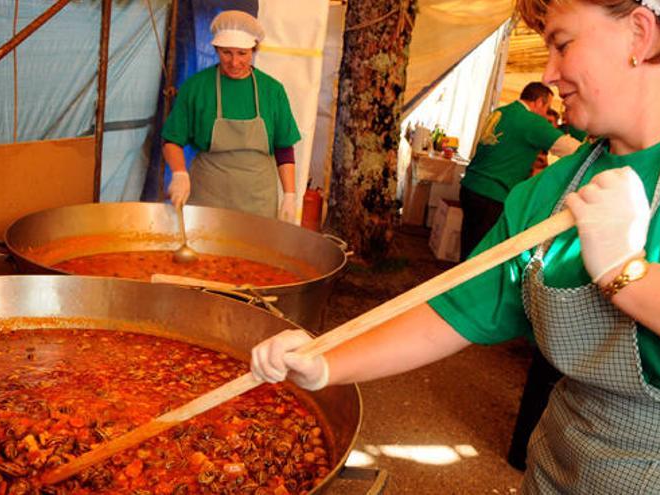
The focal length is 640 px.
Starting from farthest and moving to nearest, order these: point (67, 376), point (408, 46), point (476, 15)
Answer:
point (476, 15), point (408, 46), point (67, 376)

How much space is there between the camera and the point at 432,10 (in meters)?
7.41

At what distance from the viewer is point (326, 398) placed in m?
1.90

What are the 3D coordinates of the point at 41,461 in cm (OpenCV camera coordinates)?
(-68, 51, 157)

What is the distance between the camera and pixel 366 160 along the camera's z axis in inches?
258

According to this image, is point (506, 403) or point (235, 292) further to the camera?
point (506, 403)

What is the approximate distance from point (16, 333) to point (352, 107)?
187 inches

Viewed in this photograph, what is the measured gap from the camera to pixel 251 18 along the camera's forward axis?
3.72m

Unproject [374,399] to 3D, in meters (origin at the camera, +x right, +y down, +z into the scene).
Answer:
(0.30, 1.02, 4.30)

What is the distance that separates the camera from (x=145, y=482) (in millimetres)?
1583

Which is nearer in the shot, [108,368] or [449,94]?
[108,368]

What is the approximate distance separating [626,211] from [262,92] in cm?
309

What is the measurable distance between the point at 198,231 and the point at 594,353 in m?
2.42

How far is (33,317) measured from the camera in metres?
2.19

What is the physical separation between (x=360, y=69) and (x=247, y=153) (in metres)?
2.73

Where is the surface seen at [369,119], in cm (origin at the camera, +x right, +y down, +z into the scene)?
(40, -128, 642)

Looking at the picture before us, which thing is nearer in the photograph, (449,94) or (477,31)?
(477,31)

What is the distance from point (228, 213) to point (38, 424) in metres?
1.77

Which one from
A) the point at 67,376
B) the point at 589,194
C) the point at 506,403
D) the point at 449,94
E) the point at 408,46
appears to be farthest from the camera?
the point at 449,94

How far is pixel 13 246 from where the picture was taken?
2.58 metres

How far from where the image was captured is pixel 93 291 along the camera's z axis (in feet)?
7.24

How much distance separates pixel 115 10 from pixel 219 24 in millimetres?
844

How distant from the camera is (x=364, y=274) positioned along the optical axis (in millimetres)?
6713
